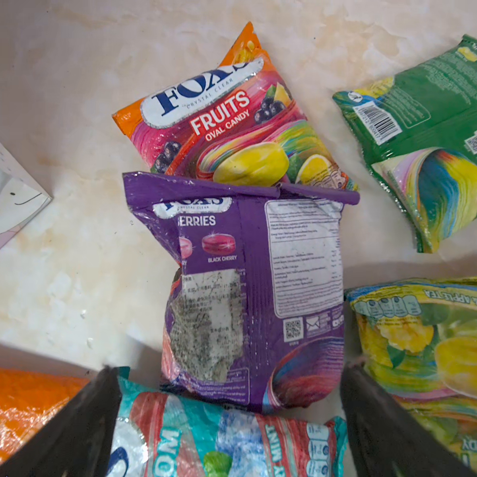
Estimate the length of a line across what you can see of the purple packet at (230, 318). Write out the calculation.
Physical size: about 11.8 cm
Edges: (224, 403), (240, 186)
Size in the image = sqrt((240 - 224)^2 + (403 - 186)^2) = 218 px
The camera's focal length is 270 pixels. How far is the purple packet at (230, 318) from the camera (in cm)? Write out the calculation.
Distance from the camera = focal length * physical size / size in the image = 270 * 11.8 / 218 = 14.6 cm
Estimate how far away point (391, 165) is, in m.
0.199
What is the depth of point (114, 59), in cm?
24.0
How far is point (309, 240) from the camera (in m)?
0.155
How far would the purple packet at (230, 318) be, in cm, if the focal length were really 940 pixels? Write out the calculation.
Distance from the camera = focal length * physical size / size in the image = 940 * 11.8 / 218 = 50.9 cm
